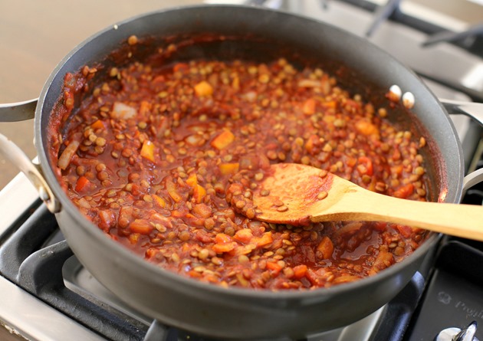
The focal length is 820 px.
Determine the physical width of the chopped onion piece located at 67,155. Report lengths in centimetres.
0.7 centimeters
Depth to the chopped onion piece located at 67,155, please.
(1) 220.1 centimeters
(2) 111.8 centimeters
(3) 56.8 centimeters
3
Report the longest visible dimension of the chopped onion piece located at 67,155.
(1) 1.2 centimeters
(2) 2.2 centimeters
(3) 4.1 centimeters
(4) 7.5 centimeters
2
